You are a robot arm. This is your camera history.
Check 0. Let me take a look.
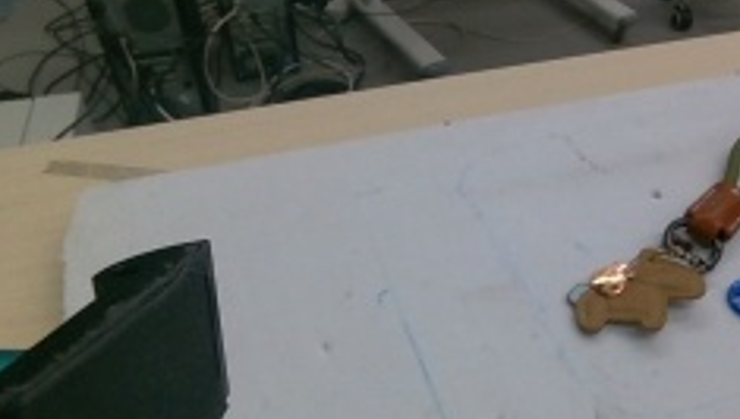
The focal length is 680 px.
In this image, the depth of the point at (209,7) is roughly 156 centimeters.
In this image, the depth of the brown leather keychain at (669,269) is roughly 27 centimeters.
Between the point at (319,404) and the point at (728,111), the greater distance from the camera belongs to the point at (728,111).
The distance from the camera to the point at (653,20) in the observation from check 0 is 182 centimeters.
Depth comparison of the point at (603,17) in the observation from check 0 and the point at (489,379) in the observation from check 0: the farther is the point at (603,17) in the observation from check 0.
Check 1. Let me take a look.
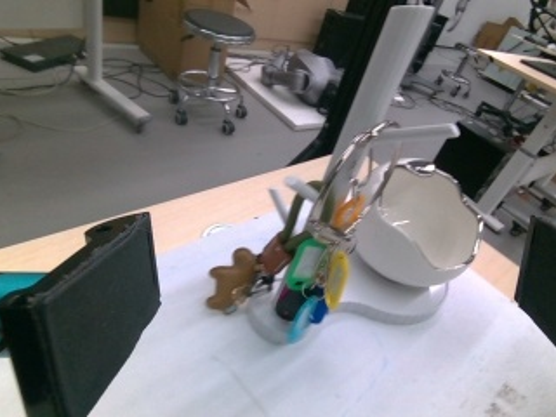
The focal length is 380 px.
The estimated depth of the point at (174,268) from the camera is 34 centimeters.
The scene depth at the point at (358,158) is 22 centimeters.
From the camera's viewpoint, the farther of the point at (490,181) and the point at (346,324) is the point at (490,181).
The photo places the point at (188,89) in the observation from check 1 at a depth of 185 centimeters.
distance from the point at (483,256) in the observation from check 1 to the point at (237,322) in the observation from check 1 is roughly 39 centimeters
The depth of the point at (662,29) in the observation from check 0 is 178 centimeters.
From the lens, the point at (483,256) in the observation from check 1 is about 52 centimeters away.
